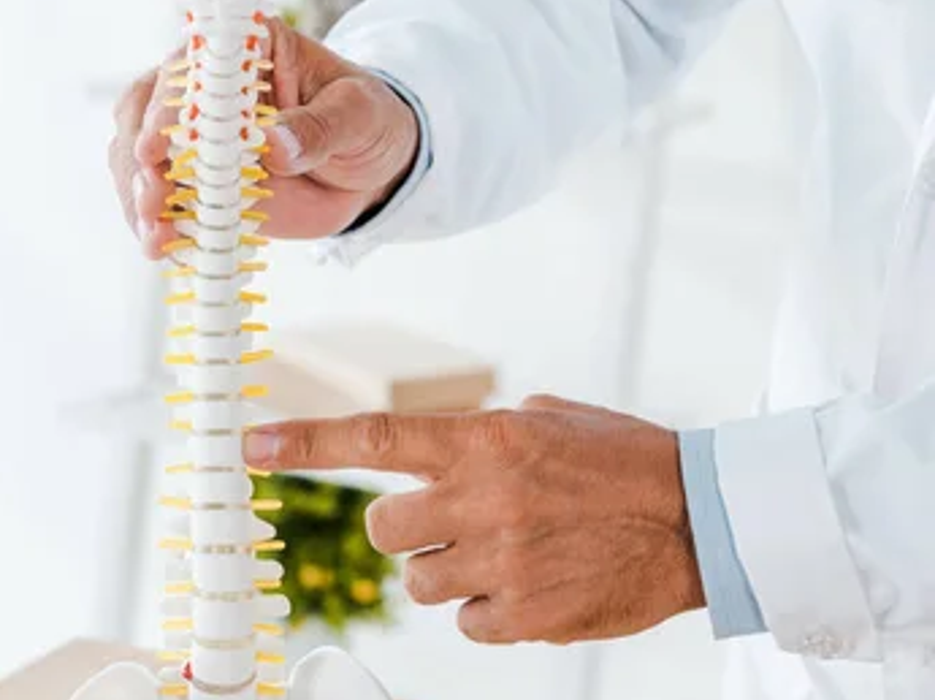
[request] which one is more distant the blue shirt cuff near [716, 543] or the cardboard box on shelf near [372, 373]
[reply] The cardboard box on shelf
[request] how far the cardboard box on shelf near [372, 373] from the blue shirt cuff near [716, 543]
A rough figure will do. Don't use digits.
[reply] One hundred nine centimetres
